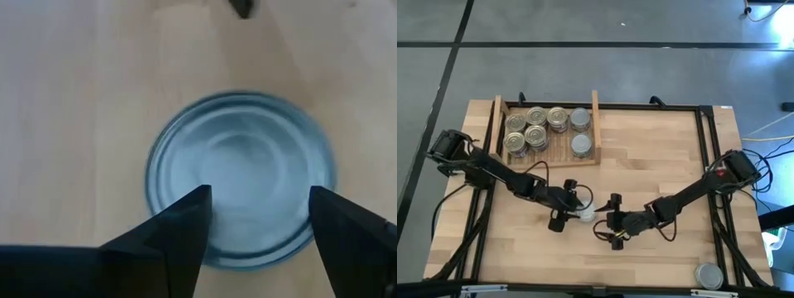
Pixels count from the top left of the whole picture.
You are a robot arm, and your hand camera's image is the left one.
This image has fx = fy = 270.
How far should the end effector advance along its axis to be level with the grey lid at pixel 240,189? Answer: 0.8 cm.
